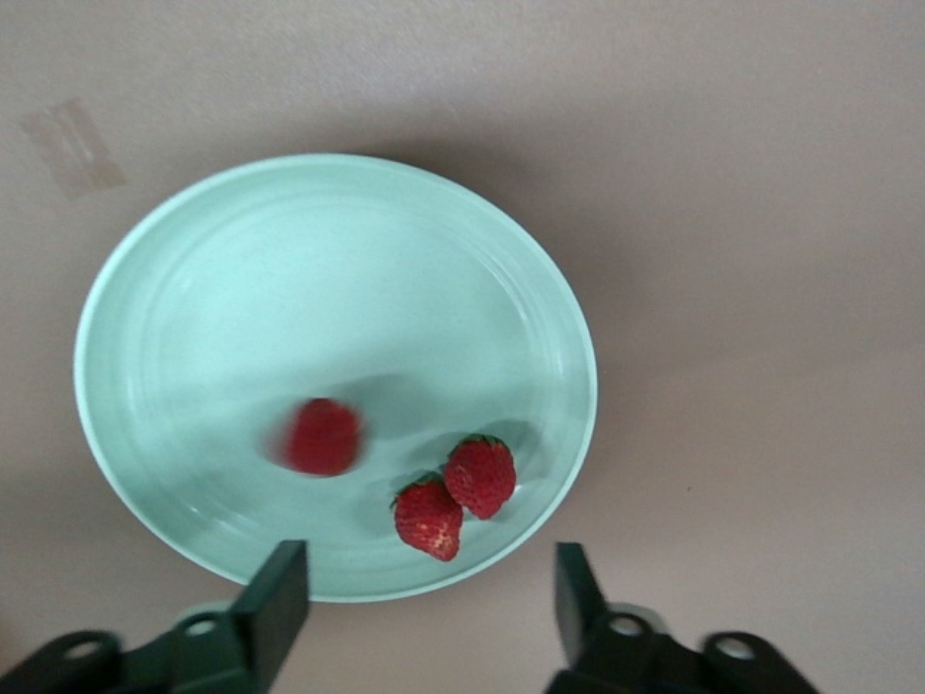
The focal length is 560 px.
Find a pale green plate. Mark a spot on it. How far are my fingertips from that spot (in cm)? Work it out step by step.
Where the fingertips would meet: at (431, 565), depth ≈ 16.4 cm
Pale green plate: at (172, 288), depth ≈ 20.5 cm
Forward = object depth − fingertip depth = 20.5 − 16.4 = 4.1 cm
Right of the fingertips ≈ -9.8 cm
Down from the fingertips ≈ -8.6 cm
Straight-line distance = √(forward² + right² + down²) = √(4.1² + (-9.8)² + (-8.6)²) = 13.7 cm
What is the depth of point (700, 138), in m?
0.214
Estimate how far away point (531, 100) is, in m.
0.202
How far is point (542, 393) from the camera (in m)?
0.240
